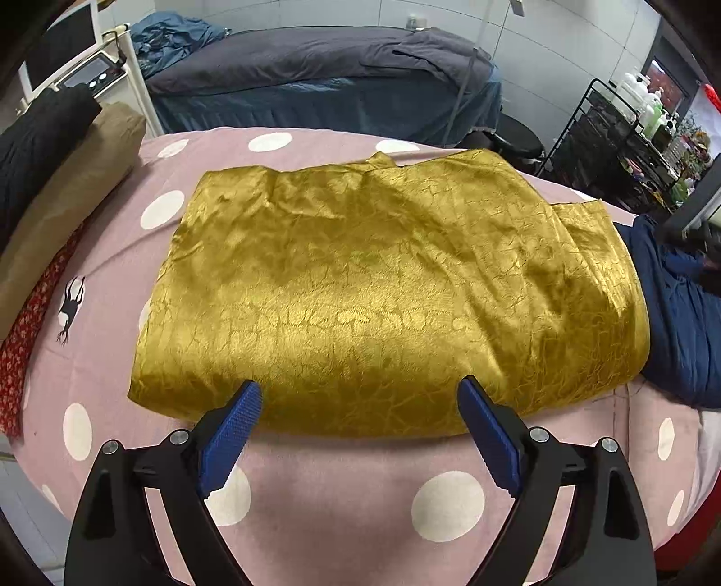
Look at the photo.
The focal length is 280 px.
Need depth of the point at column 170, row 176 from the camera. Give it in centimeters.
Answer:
33.3 cm.
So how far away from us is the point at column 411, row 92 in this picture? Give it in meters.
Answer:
0.652 m.
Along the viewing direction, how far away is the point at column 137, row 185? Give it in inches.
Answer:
12.8 in.
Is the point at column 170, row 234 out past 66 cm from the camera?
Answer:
No.
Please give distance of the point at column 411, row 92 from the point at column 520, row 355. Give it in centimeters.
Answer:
84.0 cm.
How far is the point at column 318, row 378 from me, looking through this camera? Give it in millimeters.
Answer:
146 mm.
